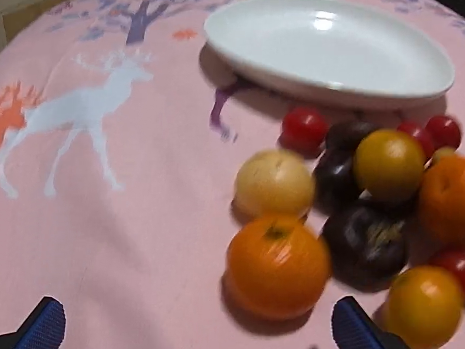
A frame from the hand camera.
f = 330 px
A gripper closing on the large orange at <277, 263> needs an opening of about 4.4 centimetres.
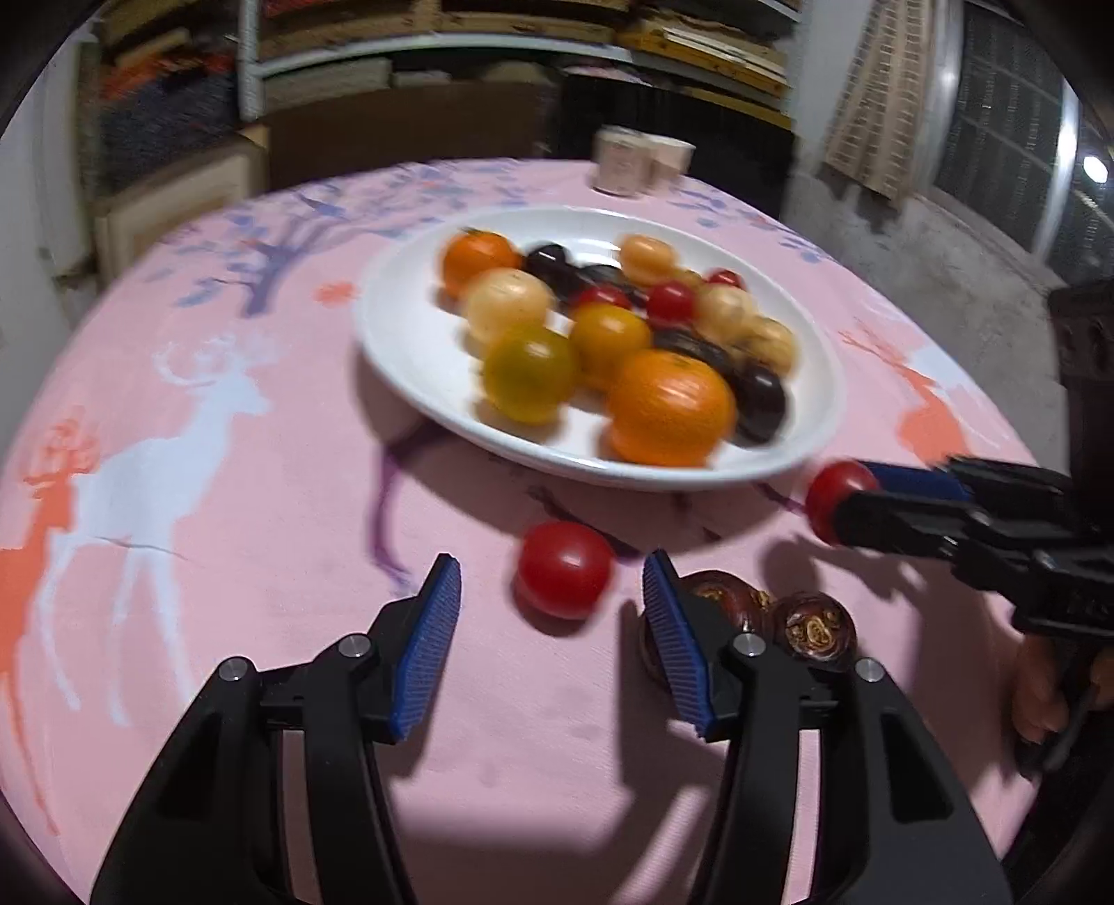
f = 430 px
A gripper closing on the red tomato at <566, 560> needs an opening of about 2.7 centimetres.
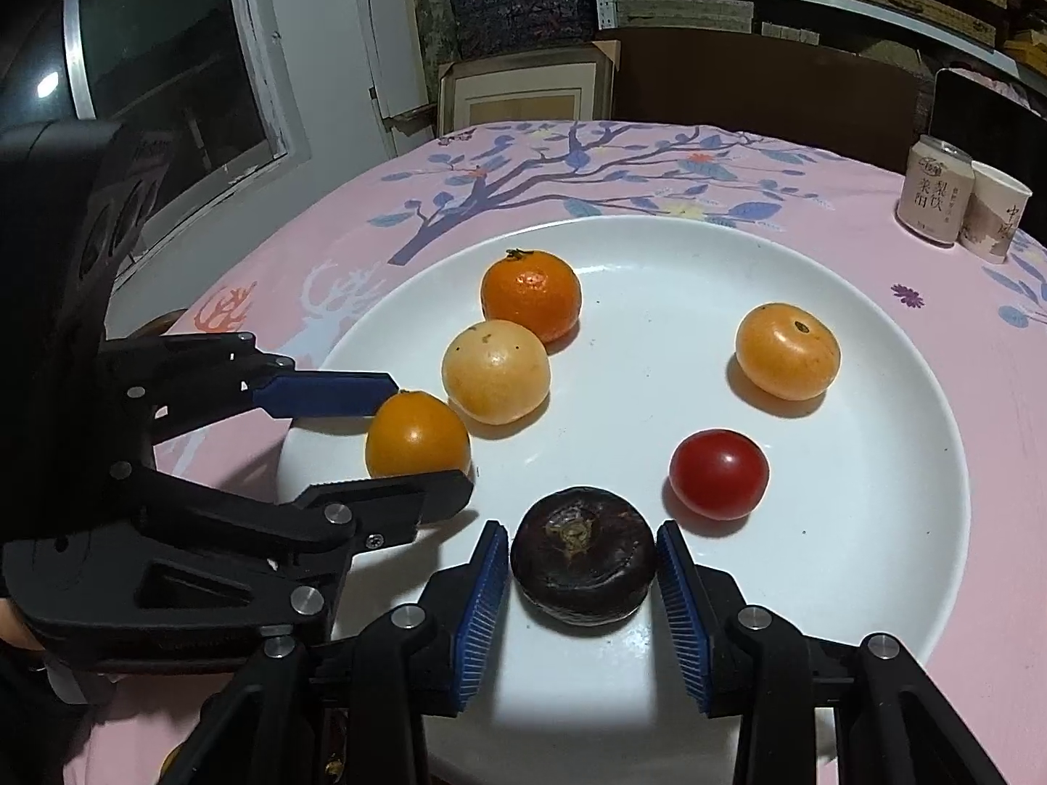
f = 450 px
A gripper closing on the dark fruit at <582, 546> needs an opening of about 3.9 centimetres.
